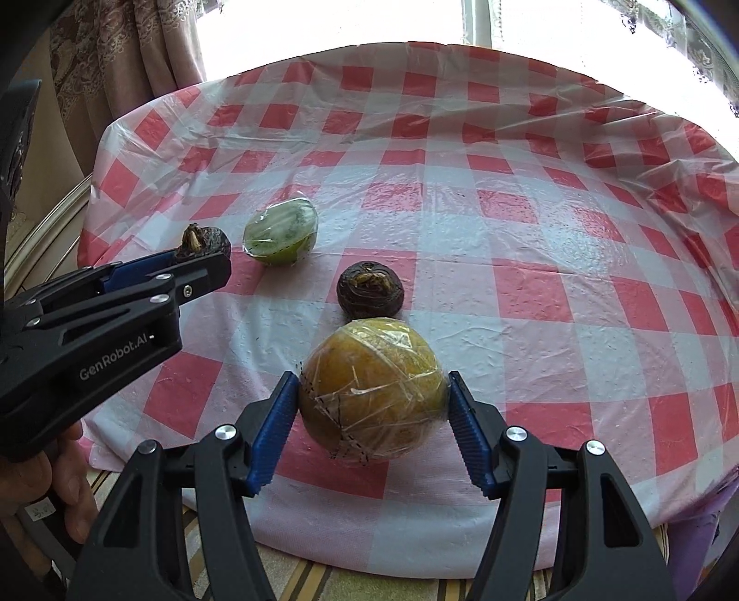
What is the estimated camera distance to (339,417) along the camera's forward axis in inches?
3.56

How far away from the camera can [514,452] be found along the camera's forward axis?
0.214 ft

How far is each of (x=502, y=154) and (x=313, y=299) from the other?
341 mm

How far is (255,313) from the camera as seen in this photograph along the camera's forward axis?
0.612ft

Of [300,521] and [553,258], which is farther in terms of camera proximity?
[553,258]

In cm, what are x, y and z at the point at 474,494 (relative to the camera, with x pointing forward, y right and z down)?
(10.5, 4.8, 8.7)

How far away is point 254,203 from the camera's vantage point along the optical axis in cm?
29.1

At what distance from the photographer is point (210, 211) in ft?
0.984

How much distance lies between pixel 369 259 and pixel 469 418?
146 millimetres

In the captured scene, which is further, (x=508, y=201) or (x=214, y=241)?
(x=508, y=201)

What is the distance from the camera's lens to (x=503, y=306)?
0.170 meters

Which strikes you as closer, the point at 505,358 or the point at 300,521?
the point at 300,521

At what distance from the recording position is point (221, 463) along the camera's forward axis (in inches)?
2.32

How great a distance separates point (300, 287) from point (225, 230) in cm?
13.7

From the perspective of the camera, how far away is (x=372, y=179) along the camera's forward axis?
0.967 ft

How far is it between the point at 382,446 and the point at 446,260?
14.5cm

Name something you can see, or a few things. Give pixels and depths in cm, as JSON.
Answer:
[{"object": "plastic-wrapped orange fruit", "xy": [372, 391], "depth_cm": 9.2}, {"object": "wrapped green half fruit", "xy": [282, 237], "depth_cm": 18.9}]

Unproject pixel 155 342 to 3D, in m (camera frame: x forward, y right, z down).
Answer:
(0.071, -0.069, 0.011)
